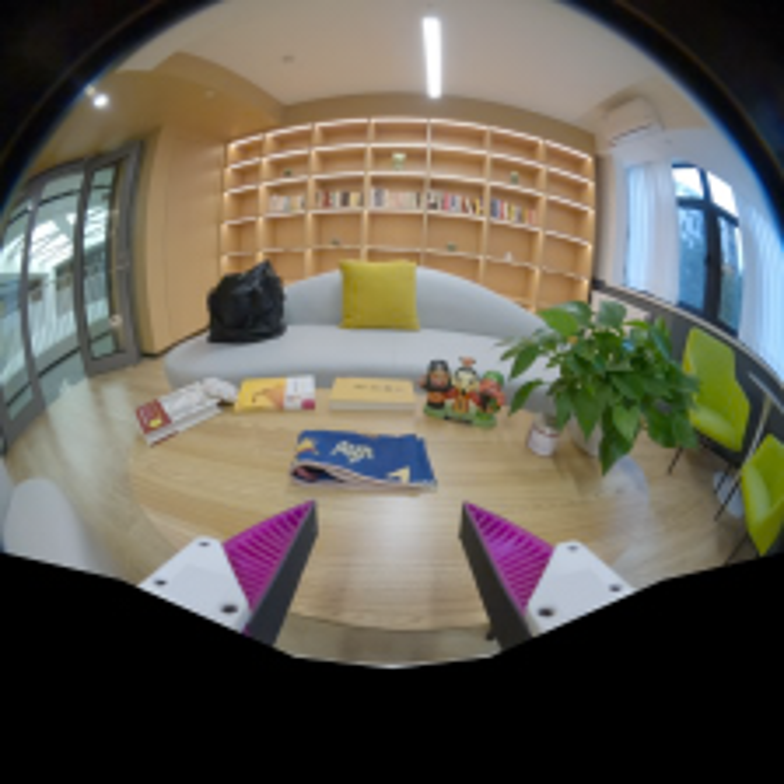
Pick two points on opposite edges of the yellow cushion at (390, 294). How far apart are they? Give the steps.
Real size: about 36.3 cm
Edges: (346, 297), (416, 293)
Apparent size = sqrt((416 - 346)^2 + (297 - 293)^2) = 70 px
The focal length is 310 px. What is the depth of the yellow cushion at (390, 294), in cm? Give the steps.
Depth = focal length * real size / apparent size = 310 * 36.3 / 70 = 160.8 cm
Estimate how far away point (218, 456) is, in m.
0.519
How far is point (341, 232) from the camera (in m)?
2.810
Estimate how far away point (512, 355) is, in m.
0.688
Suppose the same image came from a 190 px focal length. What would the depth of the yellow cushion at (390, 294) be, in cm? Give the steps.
Depth = focal length * real size / apparent size = 190 * 36.3 / 70 = 98.5 cm
